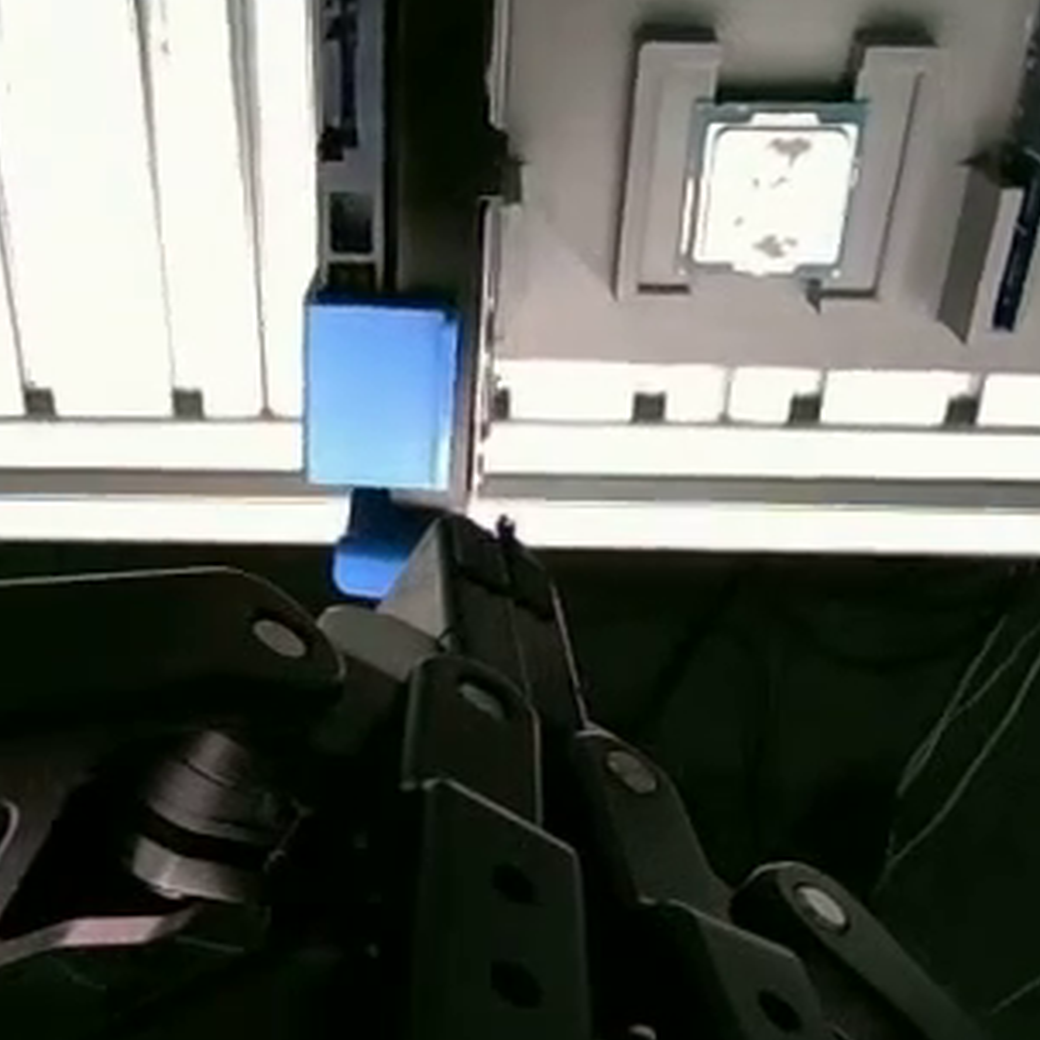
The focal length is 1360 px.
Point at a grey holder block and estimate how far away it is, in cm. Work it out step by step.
Position in the image: (986, 204)
Endpoints: (962, 337), (996, 179)
Span in pixels = √((996 − 962)² + (337 − 179)²) = 162 px
True span ≈ 3.4 cm
Distance = focal length × true span / span in pixels = 1360 × 3.4 / 162 = 28.5 cm
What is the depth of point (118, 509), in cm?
37.2
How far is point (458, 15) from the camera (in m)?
0.162
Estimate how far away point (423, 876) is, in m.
0.090
